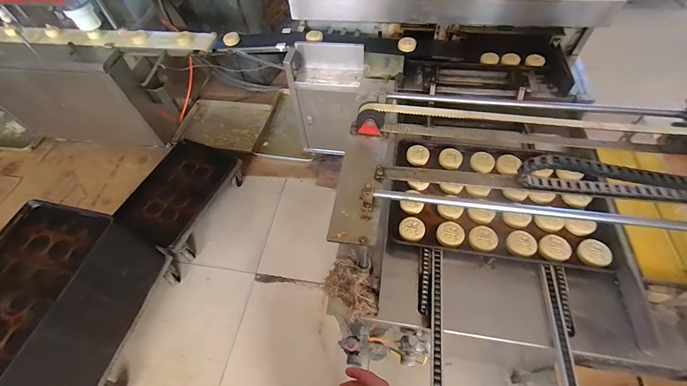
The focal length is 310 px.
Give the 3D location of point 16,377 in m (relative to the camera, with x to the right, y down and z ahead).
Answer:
(-1.060, 0.597, 1.015)

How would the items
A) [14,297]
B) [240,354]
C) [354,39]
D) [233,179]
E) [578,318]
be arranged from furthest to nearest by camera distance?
[233,179]
[354,39]
[240,354]
[14,297]
[578,318]

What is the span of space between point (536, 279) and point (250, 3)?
81.93 inches

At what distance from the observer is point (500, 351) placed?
4.281 ft

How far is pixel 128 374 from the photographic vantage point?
1287 millimetres

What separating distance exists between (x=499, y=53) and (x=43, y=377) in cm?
213.5

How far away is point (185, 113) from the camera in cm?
206.2

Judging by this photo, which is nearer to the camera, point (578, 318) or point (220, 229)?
point (578, 318)

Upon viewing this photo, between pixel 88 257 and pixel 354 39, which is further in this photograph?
pixel 354 39

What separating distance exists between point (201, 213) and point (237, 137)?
2.257 ft

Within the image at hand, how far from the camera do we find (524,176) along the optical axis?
69.8cm

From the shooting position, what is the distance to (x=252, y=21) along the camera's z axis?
2003 mm

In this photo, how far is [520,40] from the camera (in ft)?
4.41

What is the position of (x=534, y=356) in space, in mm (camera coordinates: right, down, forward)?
(677, 582, 1110)

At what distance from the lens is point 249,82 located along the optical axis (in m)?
2.24

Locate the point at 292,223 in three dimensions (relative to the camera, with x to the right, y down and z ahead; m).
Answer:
(-0.274, 0.164, 1.673)

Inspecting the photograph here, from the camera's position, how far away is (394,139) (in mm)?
1073

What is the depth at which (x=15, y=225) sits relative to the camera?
3.674 ft

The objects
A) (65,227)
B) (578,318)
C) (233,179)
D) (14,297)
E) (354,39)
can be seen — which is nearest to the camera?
(578,318)

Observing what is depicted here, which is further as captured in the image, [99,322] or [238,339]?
[238,339]

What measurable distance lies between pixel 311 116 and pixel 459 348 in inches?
48.90

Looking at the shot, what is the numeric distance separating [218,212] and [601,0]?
6.248 feet

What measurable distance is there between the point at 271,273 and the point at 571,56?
1708 mm
